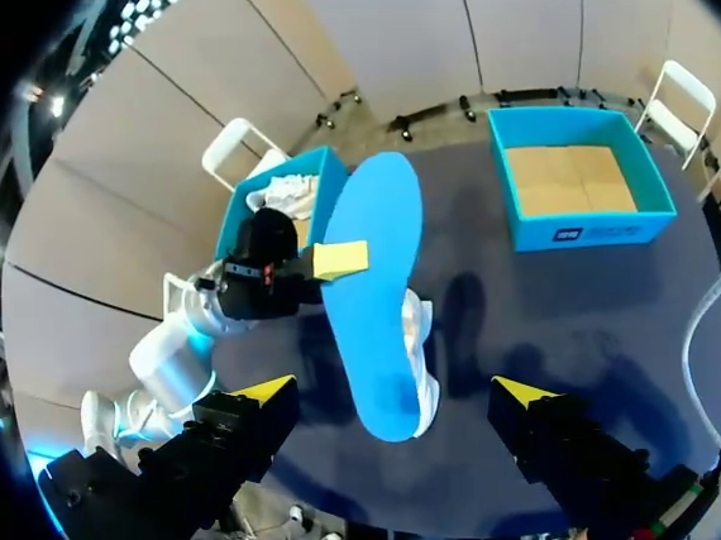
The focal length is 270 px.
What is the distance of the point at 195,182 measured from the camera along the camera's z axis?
1593mm

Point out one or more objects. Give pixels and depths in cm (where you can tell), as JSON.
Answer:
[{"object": "shoebox", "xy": [579, 233], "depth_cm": 37.0}, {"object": "shoe", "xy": [424, 388]}, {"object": "insole", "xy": [375, 291], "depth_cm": 19.7}]

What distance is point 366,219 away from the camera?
0.212m

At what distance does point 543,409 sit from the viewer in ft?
0.224

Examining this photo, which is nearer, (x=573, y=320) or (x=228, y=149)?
(x=573, y=320)

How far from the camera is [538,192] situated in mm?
494

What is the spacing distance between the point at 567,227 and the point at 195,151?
2.091 metres

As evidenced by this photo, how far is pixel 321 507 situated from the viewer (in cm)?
48.0

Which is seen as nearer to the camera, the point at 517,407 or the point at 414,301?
the point at 517,407

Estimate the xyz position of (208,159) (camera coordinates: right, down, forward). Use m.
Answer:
(-1.068, -0.756, 1.508)

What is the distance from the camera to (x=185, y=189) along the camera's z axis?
60.73 inches

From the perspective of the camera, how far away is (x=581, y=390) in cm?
33.8

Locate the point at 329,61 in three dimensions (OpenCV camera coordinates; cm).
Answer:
(-34.0, -182.3, 179.9)

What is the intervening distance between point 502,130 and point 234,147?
5.661 ft

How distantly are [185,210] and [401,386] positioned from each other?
1985mm

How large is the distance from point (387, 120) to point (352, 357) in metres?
1.951

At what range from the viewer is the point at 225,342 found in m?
0.796

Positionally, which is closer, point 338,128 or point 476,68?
point 476,68
